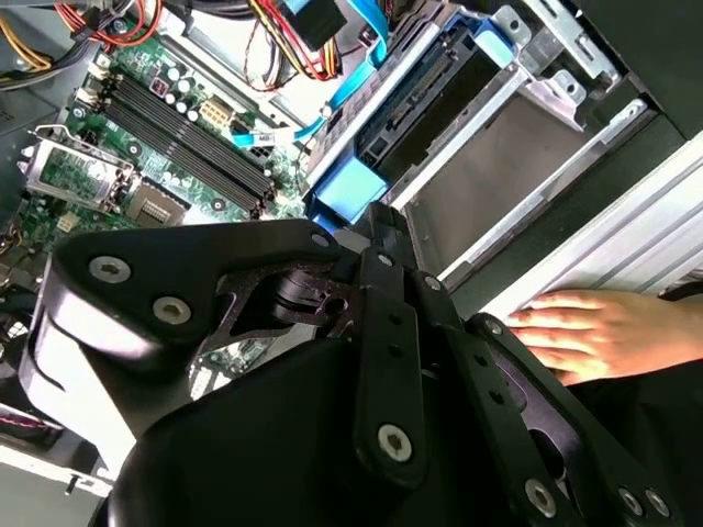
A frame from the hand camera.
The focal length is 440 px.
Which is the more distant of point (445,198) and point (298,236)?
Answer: point (445,198)
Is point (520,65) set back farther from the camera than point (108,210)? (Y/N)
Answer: N
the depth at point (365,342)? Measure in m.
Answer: 0.083 metres
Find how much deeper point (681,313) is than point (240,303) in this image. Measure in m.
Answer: 0.307 metres
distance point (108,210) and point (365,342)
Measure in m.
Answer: 0.345 metres
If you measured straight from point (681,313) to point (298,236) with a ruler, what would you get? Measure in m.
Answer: 0.444 metres
